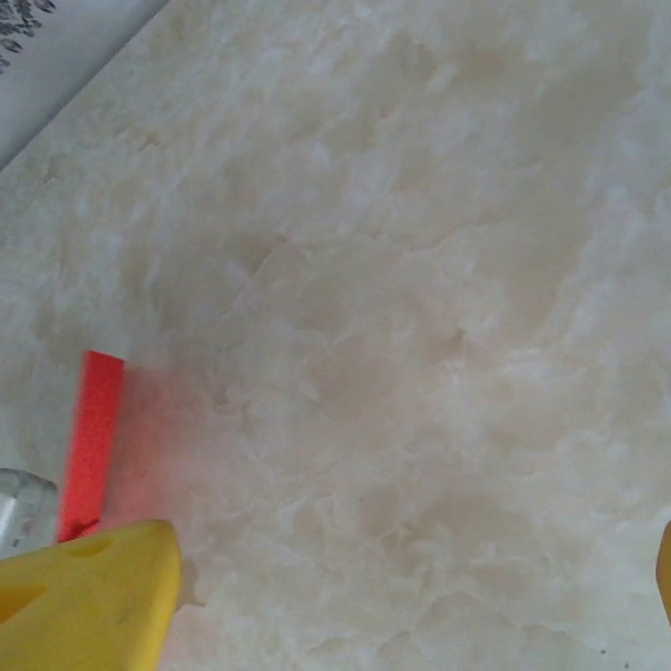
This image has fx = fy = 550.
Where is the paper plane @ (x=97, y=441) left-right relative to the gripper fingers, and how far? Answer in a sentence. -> The side-to-side move that centers the gripper on the paper plane @ (x=97, y=441) is 0.204m left.
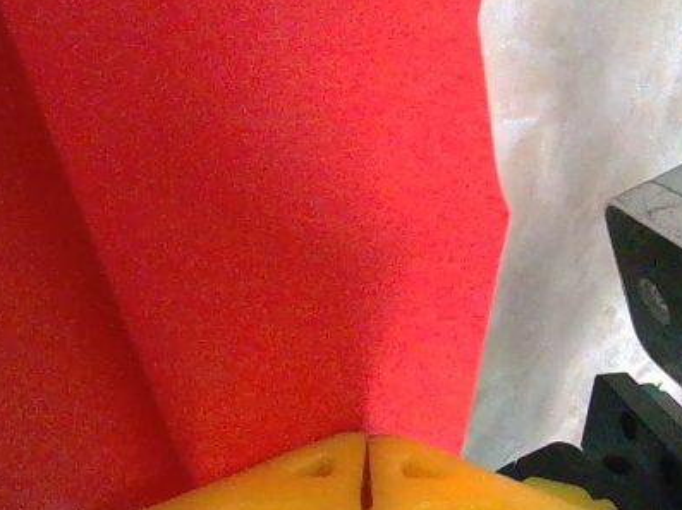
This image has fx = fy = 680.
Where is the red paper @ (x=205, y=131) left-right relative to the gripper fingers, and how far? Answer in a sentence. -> The side-to-side move that centers the gripper on the red paper @ (x=205, y=131) is 0.015m left.
